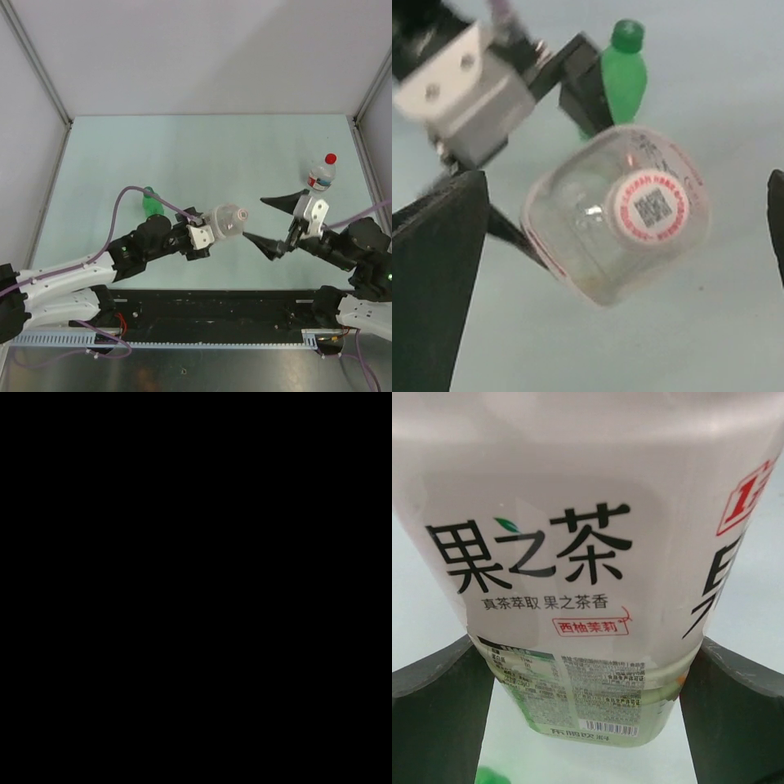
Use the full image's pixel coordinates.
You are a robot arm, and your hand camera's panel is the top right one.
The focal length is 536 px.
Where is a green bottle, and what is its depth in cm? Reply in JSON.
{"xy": [623, 92], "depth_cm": 53.4}
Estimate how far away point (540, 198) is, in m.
0.24
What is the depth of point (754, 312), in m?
0.51
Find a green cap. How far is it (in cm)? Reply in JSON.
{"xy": [627, 34], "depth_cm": 49.7}
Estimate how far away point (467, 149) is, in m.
0.23
